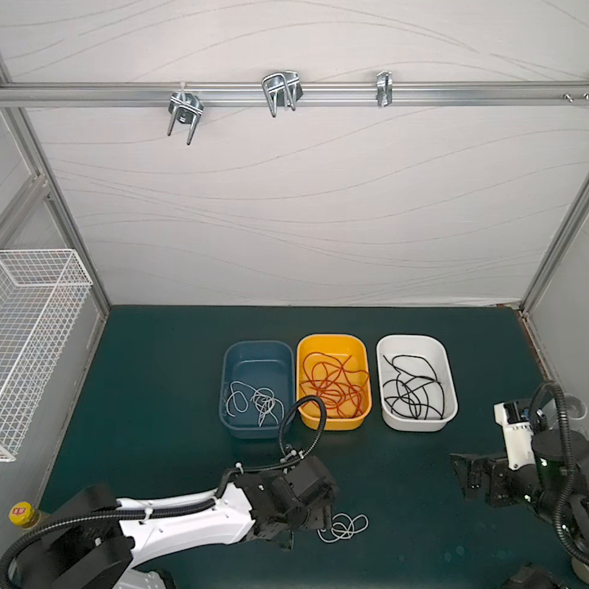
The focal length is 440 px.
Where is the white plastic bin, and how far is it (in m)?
(418, 392), 1.048 m
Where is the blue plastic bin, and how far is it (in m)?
(258, 378), 1.082 m
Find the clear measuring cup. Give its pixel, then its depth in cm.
(572, 402), 82.3 cm
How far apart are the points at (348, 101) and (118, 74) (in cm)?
42.3
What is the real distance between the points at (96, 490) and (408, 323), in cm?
94.1
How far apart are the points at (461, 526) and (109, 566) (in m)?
0.676
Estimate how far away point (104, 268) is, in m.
1.151
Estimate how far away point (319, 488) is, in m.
0.661
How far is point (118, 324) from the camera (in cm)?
120.7
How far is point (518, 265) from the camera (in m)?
1.169
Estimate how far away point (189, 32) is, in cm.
77.0
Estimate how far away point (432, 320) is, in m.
1.230
